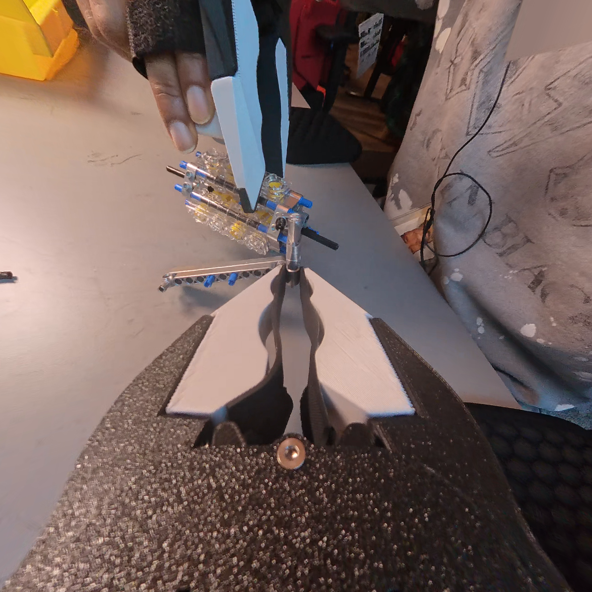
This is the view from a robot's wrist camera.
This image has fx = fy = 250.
which nearer the spot at [163, 27] or the spot at [428, 62]: the spot at [163, 27]
camera depth of the spot at [139, 339]: 16.1 centimetres
the spot at [461, 150] distance from the spot at [163, 27]: 23.9 centimetres
the spot at [575, 127] or the spot at [461, 150] nearer camera: the spot at [575, 127]
the spot at [281, 176]/the spot at [476, 301] closer to camera: the spot at [281, 176]
Euclidean the spot at [281, 176]–the spot at [575, 127]: 19.9 centimetres
